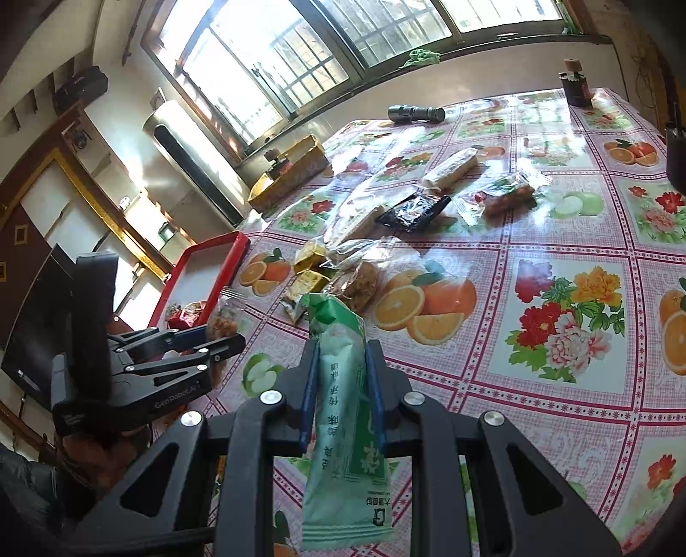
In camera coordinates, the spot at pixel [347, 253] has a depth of 25 centimetres.
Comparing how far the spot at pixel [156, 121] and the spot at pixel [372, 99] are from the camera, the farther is the spot at pixel [156, 121].
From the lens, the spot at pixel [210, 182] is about 173 centimetres away.
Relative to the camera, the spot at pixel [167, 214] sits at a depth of 172 centimetres.
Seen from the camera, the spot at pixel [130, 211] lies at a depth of 153 centimetres.
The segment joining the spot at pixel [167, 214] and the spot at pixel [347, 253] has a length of 208 centimetres.
